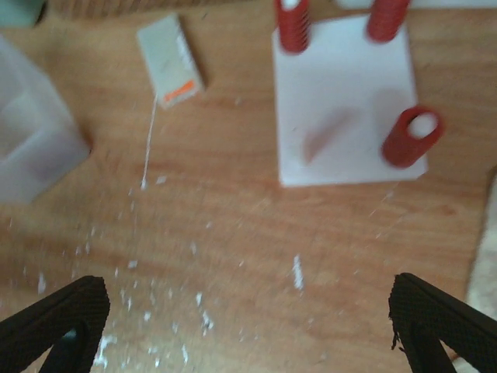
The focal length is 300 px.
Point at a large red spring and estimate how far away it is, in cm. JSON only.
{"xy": [293, 23], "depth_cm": 25.3}
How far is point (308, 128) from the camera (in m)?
0.272
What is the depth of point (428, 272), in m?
0.241
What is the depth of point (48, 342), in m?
0.070
